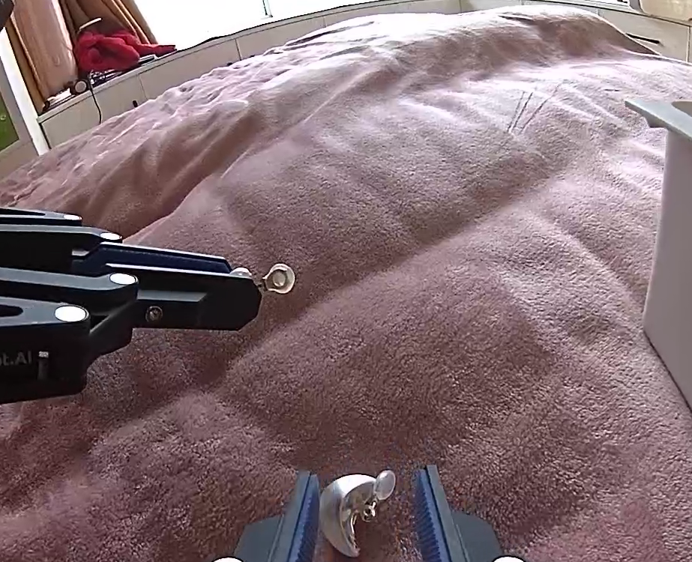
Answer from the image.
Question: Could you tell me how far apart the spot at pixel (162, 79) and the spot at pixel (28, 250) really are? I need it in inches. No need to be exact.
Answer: Roughly 60 inches.

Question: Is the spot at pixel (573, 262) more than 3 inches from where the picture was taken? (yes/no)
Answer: Yes.

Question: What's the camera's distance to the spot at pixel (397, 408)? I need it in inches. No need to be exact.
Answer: Roughly 6 inches.

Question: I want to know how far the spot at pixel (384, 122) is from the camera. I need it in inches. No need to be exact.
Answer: Roughly 12 inches.

